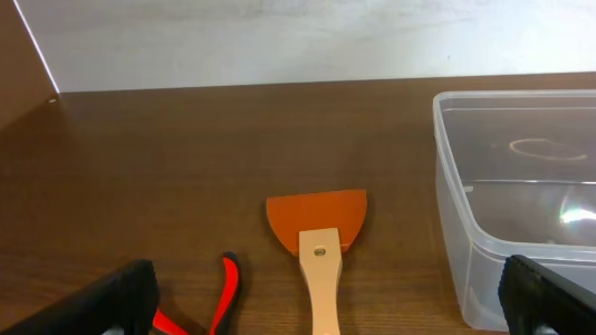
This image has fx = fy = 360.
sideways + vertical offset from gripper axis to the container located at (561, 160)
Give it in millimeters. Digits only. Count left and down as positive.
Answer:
[-220, +89]
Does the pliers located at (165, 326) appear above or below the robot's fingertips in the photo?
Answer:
below
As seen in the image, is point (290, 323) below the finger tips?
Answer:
yes
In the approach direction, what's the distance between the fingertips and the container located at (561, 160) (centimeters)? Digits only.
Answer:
23.2
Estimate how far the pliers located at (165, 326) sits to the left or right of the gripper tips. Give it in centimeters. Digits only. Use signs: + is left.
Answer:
+11.6
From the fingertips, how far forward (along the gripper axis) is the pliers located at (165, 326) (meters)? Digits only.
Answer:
0.101
